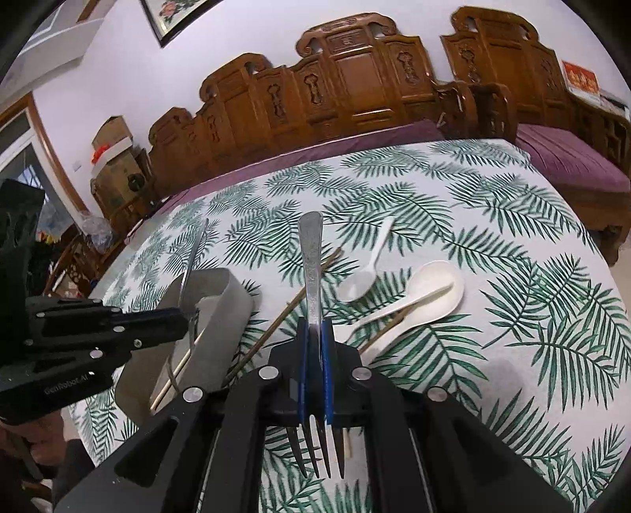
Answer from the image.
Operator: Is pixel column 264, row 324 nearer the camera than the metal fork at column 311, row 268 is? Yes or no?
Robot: No
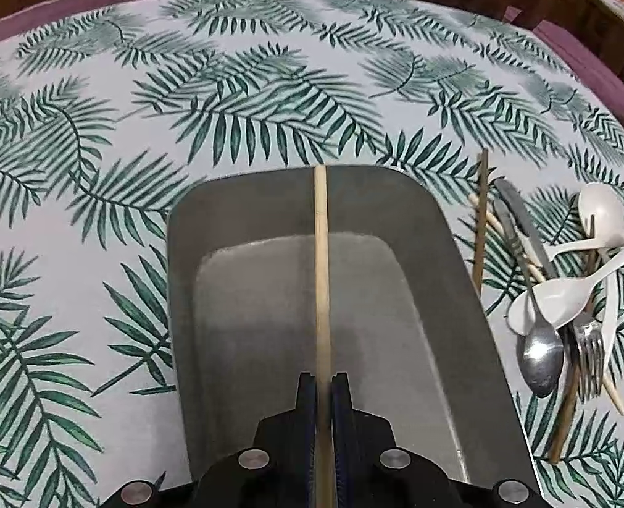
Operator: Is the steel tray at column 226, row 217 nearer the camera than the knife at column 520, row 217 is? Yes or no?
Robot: Yes
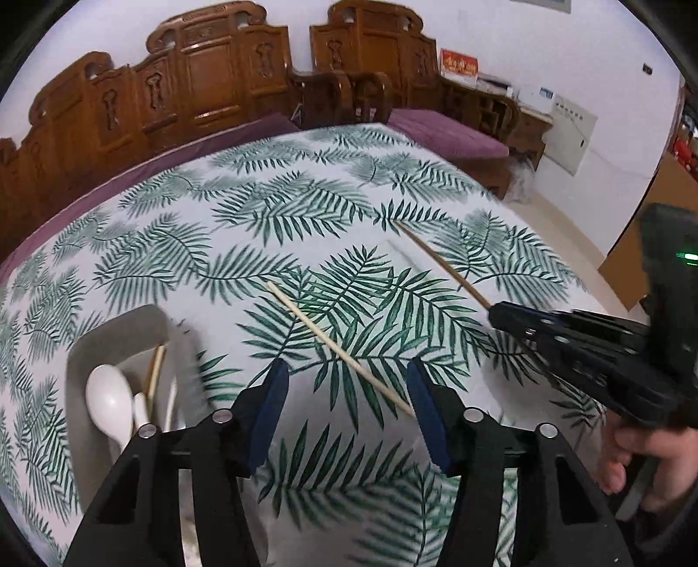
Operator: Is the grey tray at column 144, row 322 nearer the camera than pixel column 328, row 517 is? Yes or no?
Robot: No
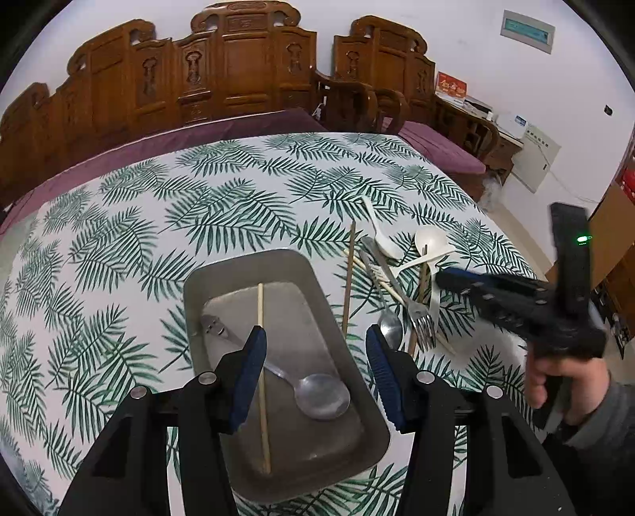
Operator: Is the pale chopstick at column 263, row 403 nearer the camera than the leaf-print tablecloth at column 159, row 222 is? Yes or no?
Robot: Yes
